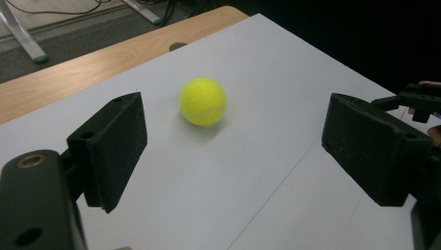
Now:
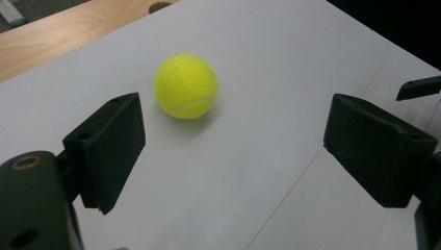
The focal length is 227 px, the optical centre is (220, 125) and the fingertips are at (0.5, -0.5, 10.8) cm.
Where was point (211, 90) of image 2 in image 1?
[223, 102]
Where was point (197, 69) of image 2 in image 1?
[213, 87]
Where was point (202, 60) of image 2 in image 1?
[216, 82]
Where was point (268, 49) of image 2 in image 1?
[266, 78]
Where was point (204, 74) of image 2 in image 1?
[218, 91]
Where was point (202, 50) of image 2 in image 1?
[212, 78]
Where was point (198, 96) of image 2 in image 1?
[213, 106]
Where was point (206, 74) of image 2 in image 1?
[219, 91]
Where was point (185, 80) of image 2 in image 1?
[205, 94]
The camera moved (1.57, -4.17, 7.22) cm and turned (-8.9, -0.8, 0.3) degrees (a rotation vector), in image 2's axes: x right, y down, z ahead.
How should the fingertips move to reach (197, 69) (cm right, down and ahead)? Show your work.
Match in image 1: (213, 87)
Lens distortion: small
Without the rotation = (213, 87) rotated by (8.9, 0.8, -0.3) degrees = (216, 50)
Shift in x = 216 - 197 = 19 px
Pixels from centre = 216 - 220 = -4 px
Depth = (focal length * move right - pixels from centre * move ahead) / shift = (227 * 1.57 - (-4) * 7.22) / 19 = (356.39 - (-28.88)) / 19 = 385.27 / 19 = 20.3 cm
Right of the camera = (x - centre x) * depth / focal length = (197 - 220) * 20.3 / 227 = -2.1 cm
Down from the camera = (y - centre y) * depth / focal length = (69 - 125) * 20.3 / 227 = -5.0 cm
Offset = (right, down, depth) - fingertips = (-2.1, -5.0, 20.3) - (0.5, -0.5, 10.8) = (-2.6, -4.5, 9.5) cm
Is that point where the fingertips would close? no
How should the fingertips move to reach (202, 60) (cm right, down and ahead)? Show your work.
Match in image 1: (216, 82)
Lens distortion: small
Without the rotation = (216, 82) rotated by (8.9, 0.8, -0.3) degrees = (219, 44)
Shift in x = 219 - 202 = 17 px
Pixels from centre = 219 - 220 = -1 px
Depth = (focal length * move right - pixels from centre * move ahead) / shift = (227 * 1.57 - (-1) * 7.22) / 17 = (356.39 - (-7.22)) / 17 = 363.61 / 17 = 21.4 cm
Right of the camera = (x - centre x) * depth / focal length = (202 - 220) * 21.4 / 227 = -1.7 cm
Down from the camera = (y - centre y) * depth / focal length = (60 - 125) * 21.4 / 227 = -6.1 cm
Offset = (right, down, depth) - fingertips = (-1.7, -6.1, 21.4) - (0.5, -0.5, 10.8) = (-2.2, -5.6, 10.6) cm
Is that point where the fingertips would close? no
